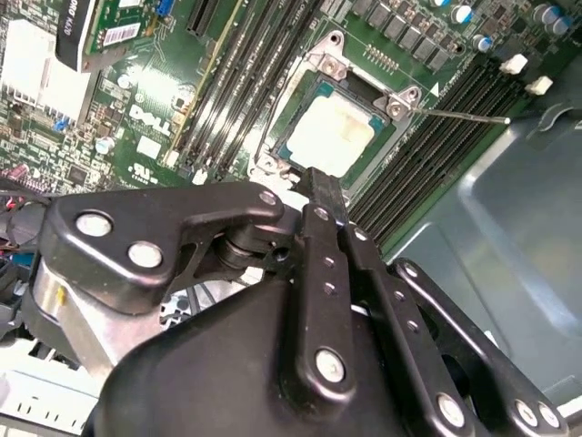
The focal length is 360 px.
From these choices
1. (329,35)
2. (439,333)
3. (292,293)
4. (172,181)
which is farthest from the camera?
(172,181)

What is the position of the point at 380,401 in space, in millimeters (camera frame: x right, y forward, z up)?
(18, 69, -35)

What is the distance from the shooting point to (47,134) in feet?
0.75

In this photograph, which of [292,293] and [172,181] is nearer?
[292,293]

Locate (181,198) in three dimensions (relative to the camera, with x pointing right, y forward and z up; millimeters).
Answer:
(-27, 91, 4)

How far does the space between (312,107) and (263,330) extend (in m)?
0.16

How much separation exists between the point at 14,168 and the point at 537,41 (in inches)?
13.05

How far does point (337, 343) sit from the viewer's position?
0.07 metres

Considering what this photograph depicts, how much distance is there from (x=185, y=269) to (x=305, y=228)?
1.43 inches

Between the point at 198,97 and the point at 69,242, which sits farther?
the point at 198,97

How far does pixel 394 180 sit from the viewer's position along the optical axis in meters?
0.24

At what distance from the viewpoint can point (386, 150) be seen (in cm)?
22.9

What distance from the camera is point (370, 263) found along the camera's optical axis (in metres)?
0.11

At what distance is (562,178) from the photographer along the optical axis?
18.0cm

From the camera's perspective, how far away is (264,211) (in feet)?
0.35

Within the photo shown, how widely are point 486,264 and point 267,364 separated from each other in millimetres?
167

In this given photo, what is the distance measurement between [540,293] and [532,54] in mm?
127

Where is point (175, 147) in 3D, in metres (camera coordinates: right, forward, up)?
(-0.066, 0.208, 0.040)

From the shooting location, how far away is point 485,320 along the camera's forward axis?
176mm

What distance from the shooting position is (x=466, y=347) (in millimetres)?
99

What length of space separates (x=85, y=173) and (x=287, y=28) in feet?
0.54

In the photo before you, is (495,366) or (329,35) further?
(329,35)

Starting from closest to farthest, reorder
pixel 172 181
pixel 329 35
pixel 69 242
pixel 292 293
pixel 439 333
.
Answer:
1. pixel 69 242
2. pixel 292 293
3. pixel 439 333
4. pixel 329 35
5. pixel 172 181
